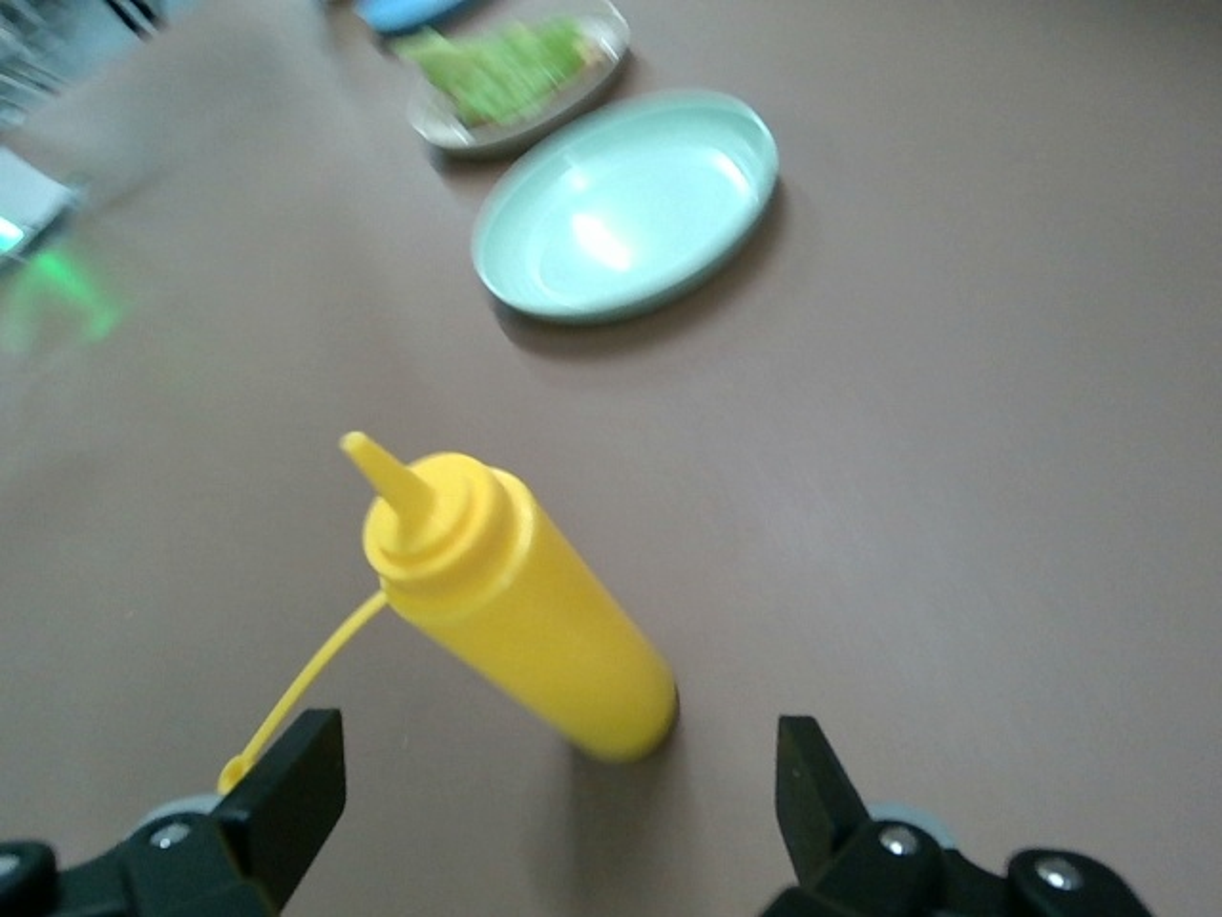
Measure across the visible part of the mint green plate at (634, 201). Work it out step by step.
Actual size: about 19.6 cm
Opposite edges: (491, 291), (763, 124)
Size in pixels = sqrt((763 - 491)^2 + (291 - 124)^2) = 319 px
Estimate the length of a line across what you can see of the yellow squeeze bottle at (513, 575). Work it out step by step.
Actual size: about 4.3 cm
Opposite edges: (455, 654), (552, 523)
Size in pixels = sqrt((552 - 455)^2 + (654 - 523)^2) = 163 px
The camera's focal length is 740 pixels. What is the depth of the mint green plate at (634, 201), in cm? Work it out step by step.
Distance from the camera = focal length * actual size / size in pixels = 740 * 19.6 / 319 = 45.5 cm
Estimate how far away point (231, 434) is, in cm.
51.2
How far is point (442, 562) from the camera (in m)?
0.175
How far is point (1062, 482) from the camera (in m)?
0.283
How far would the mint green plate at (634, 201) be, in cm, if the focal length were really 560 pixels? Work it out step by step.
Distance from the camera = focal length * actual size / size in pixels = 560 * 19.6 / 319 = 34.4 cm
